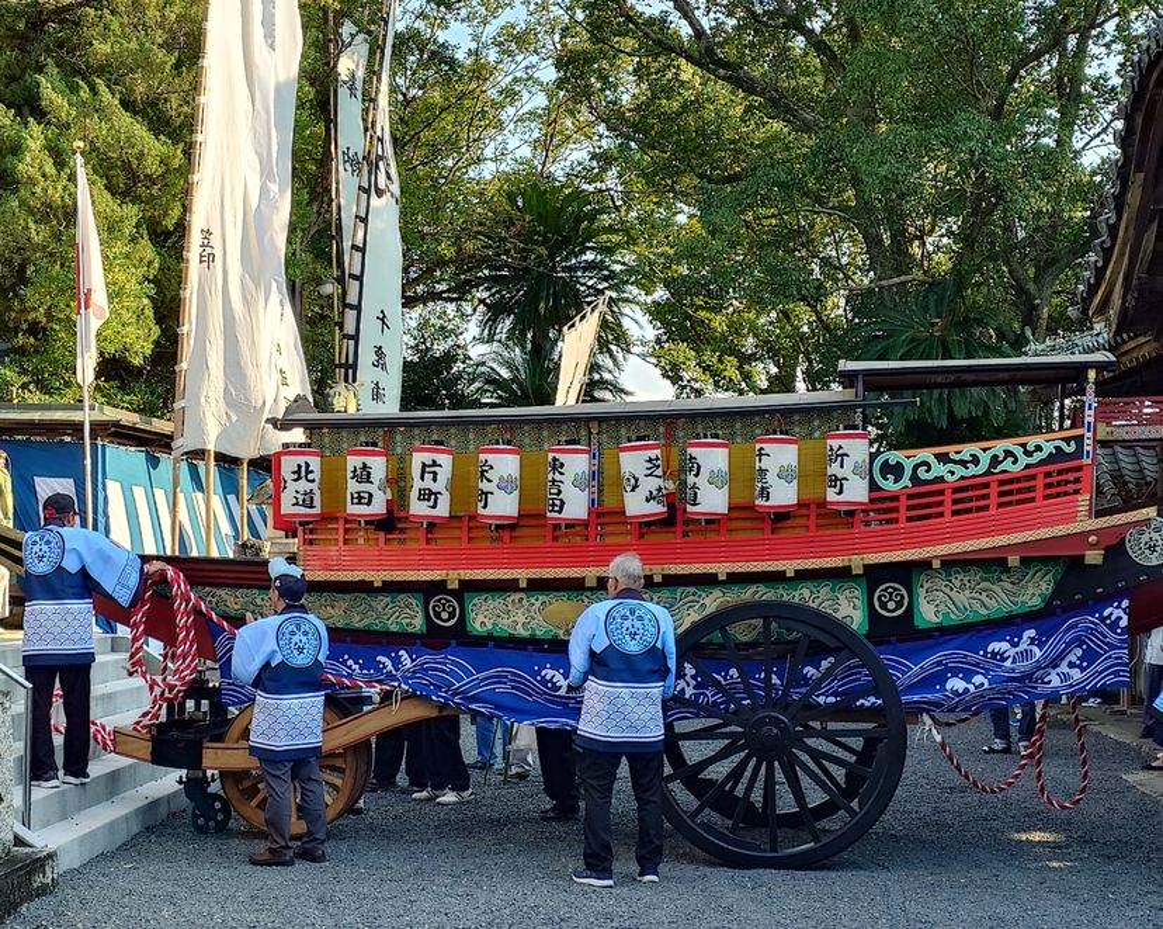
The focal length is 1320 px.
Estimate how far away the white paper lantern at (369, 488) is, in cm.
735.2
